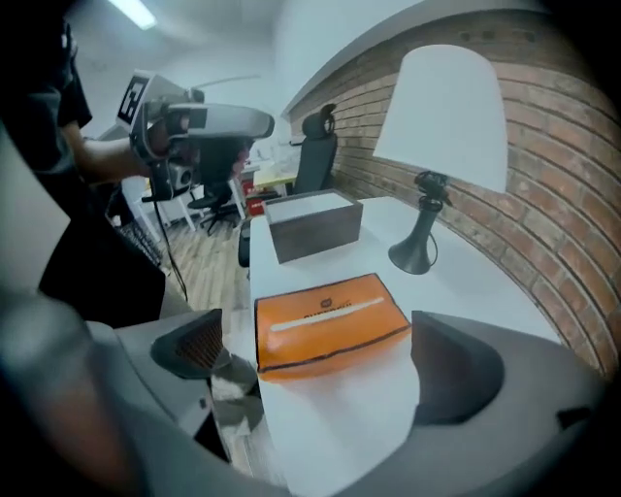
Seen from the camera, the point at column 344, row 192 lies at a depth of 100.8 centimetres.
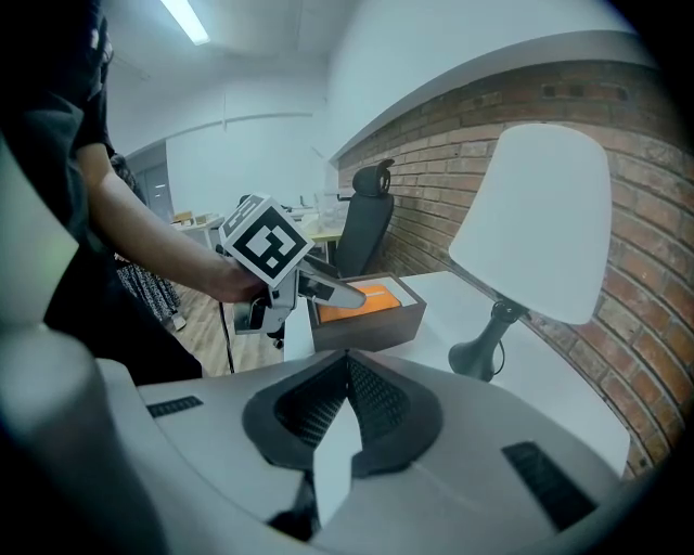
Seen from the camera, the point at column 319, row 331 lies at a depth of 22.5 centimetres.
